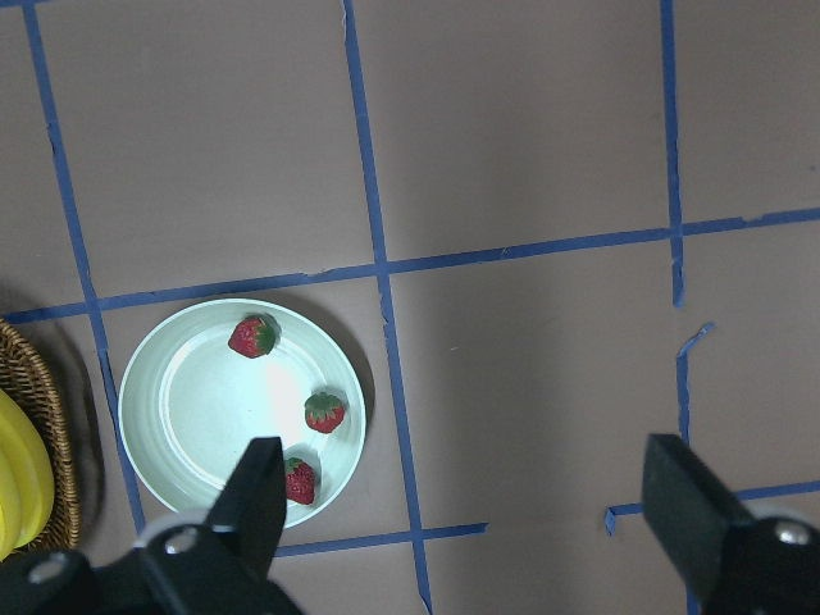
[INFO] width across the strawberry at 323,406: 3.0 cm
